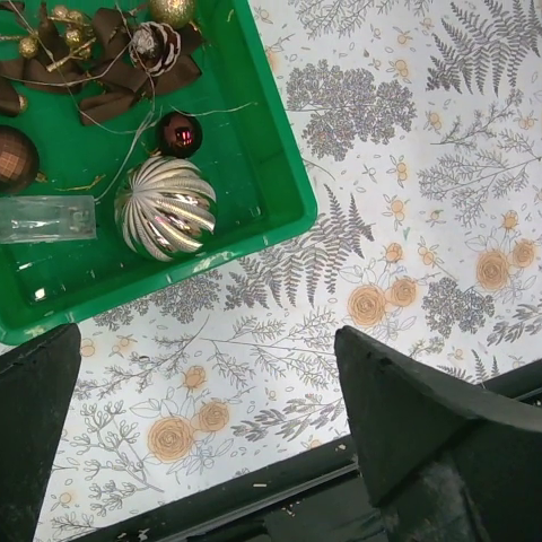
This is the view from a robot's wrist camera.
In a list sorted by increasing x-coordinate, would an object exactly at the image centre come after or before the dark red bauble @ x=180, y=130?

After.

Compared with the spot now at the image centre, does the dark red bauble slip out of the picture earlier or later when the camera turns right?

Earlier.

